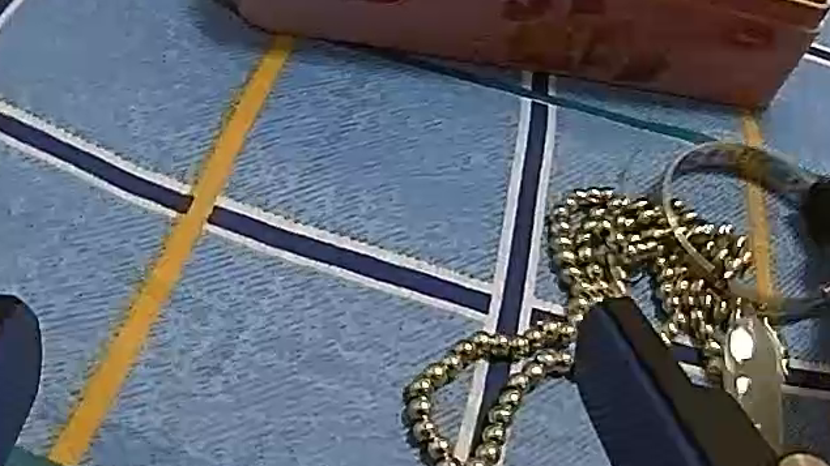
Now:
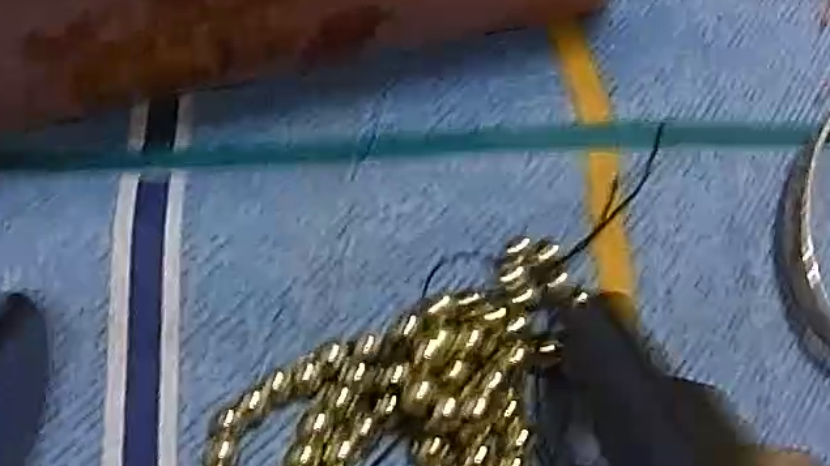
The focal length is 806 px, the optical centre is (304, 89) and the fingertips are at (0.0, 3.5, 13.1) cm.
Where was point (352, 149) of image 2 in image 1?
[639, 125]
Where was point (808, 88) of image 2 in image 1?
out of view
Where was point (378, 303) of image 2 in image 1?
[649, 192]
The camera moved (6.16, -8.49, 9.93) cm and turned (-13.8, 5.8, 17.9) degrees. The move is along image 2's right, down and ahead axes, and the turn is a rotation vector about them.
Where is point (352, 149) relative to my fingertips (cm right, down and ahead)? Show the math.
Match in image 1: (639, 125)
Lens distortion: large, but it has little effect on this depth
Without the rotation = (639, 125) rotated by (13.8, -5.8, -17.9) degrees = (522, -159)
Disparity in y = -159 - 149 = -308 px
Pixels from centre = -159 - 89 = -248 px
Depth = (focal length * move down - pixels from centre * move ahead) / disparity = (806 * (-8.49) - (-248) * 9.93) / (-308) = (-6842.94 - (-2462.64)) / (-308) = -4380.3 / (-308) = 14.2 cm
Right of the camera = (x - centre x) * depth / focal length = (352 - 304) * 14.2 / 806 = 0.8 cm
Down from the camera = (y - centre y) * depth / focal length = (149 - 89) * 14.2 / 806 = 1.1 cm
Offset = (right, down, depth) - fingertips = (0.8, 1.1, 14.2) - (0.0, 3.5, 13.1) = (0.8, -2.4, 1.1) cm
Would closing now pinch that exact spot? no
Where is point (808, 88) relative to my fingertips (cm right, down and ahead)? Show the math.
Match in image 1: out of view, so can't triangulate
Estimated depth: about 14.6 cm
Right of the camera: about 10.6 cm
Down from the camera: about 0.0 cm
Offset = (right, down, depth) - fingertips = (10.6, 0.0, 14.6) - (0.0, 3.5, 13.1) = (10.6, -3.5, 1.5) cm
Would closing now pinch that exact spot? no
